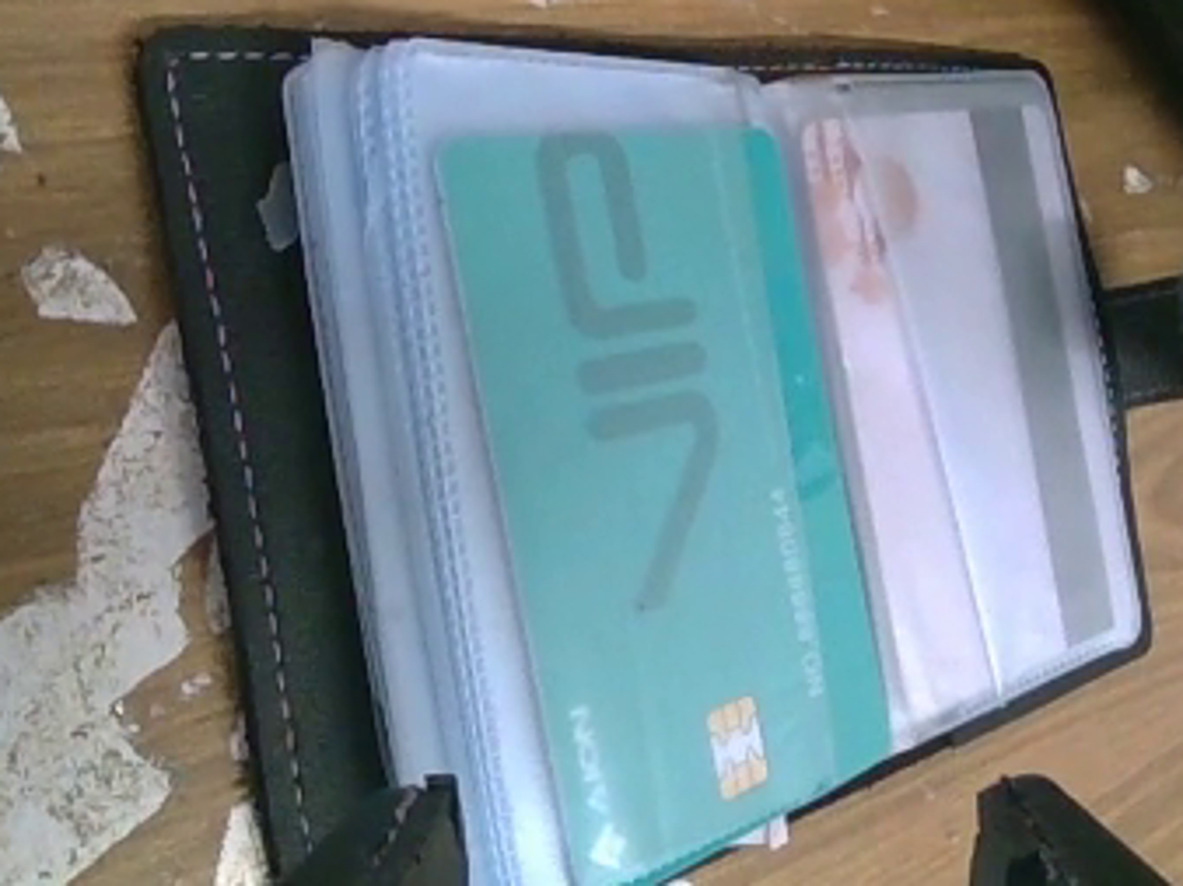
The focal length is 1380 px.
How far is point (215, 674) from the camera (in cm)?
13.8
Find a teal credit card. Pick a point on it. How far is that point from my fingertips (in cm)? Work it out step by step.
Where the fingertips would meet: pixel (716, 868), depth ≈ 9.5 cm
Teal credit card: pixel (628, 264), depth ≈ 16.3 cm
Forward = object depth - fingertip depth = 16.3 - 9.5 = 6.8 cm
Right of the fingertips ≈ -1.0 cm
Down from the fingertips ≈ -4.7 cm
Total distance = √(forward² + right² + down²) = √(6.8² + (-1.0)² + (-4.7)²) = 8.3 cm
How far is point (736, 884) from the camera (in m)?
0.177
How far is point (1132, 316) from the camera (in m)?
0.223
